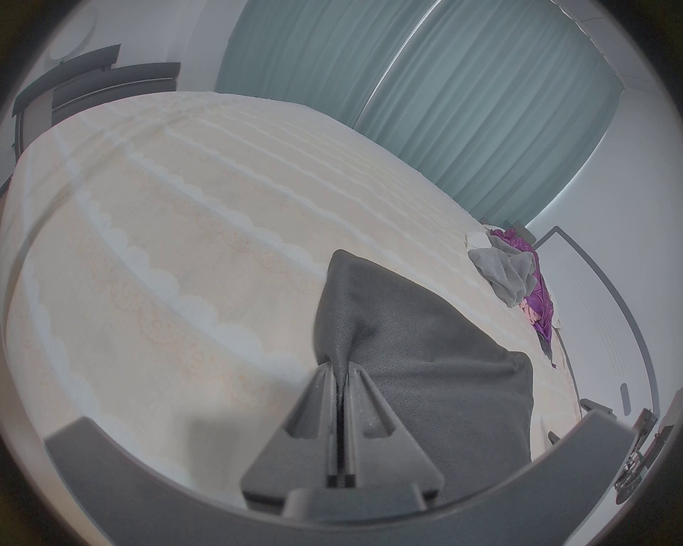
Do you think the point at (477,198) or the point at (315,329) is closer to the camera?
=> point at (315,329)
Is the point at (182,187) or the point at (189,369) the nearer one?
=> point at (189,369)
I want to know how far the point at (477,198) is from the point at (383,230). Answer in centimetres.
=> 162.2
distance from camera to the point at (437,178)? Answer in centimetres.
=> 128.8
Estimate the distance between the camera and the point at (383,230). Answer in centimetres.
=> 23.5
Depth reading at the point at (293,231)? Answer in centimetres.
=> 15.5
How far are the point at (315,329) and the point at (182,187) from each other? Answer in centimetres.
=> 16.9
